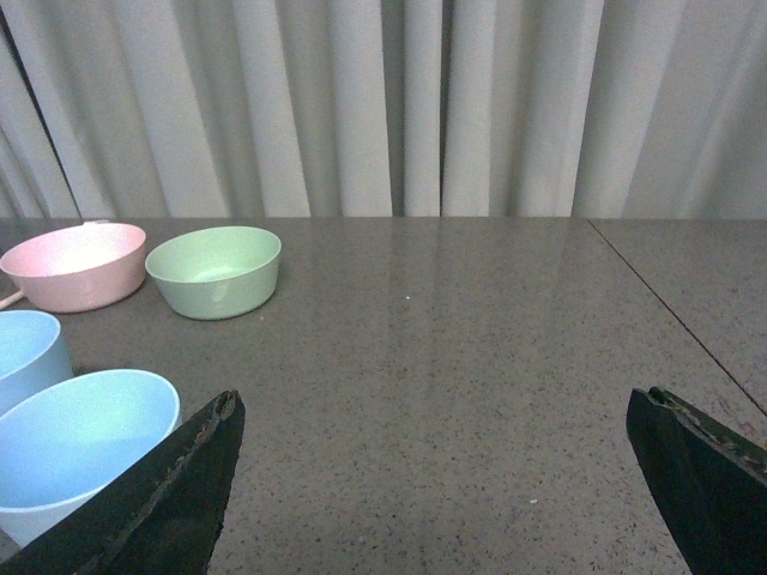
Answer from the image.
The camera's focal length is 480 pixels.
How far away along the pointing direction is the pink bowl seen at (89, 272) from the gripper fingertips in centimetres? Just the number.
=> 28.1
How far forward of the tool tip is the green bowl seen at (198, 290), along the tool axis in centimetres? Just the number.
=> 25.7
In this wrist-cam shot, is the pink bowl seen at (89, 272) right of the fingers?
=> Nope.
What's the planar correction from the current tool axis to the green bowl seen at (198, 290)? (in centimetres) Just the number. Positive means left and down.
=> (15.9, 12.1)
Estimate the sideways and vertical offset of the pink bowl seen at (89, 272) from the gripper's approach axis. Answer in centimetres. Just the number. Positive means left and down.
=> (26.0, 11.7)
